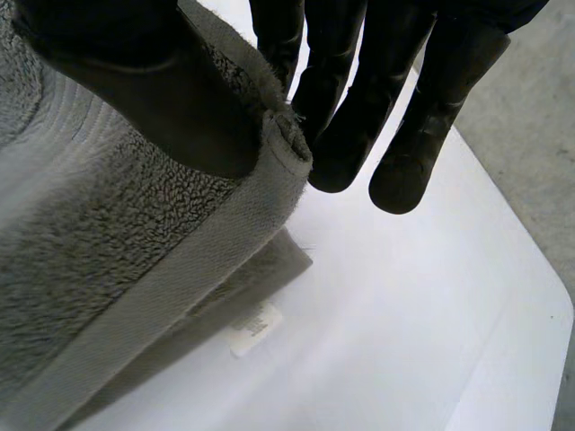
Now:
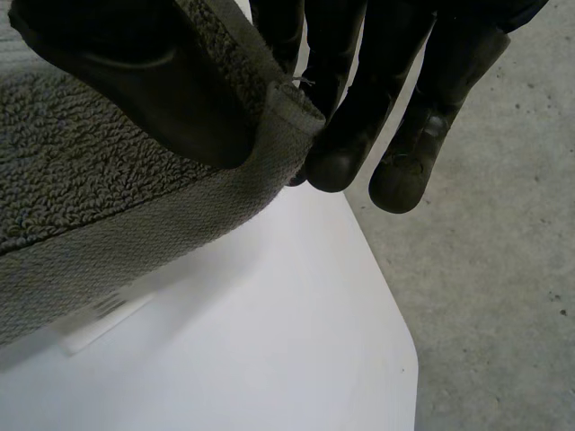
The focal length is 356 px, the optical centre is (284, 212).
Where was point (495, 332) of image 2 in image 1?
out of view
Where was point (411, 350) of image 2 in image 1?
[564, 300]
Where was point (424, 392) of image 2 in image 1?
out of view
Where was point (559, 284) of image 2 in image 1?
out of view
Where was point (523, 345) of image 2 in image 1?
out of view
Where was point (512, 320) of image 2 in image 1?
out of view
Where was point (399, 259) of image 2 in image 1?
[544, 216]
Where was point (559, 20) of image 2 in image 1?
out of view
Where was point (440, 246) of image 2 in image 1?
out of view
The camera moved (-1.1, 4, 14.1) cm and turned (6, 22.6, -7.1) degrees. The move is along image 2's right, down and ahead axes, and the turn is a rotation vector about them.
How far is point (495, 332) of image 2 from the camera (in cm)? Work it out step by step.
In image 1: out of view, so can't triangulate
Depth by eye ≈ 52.6 cm
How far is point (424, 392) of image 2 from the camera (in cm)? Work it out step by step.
In image 1: out of view, so can't triangulate
Depth by eye ≈ 58.8 cm
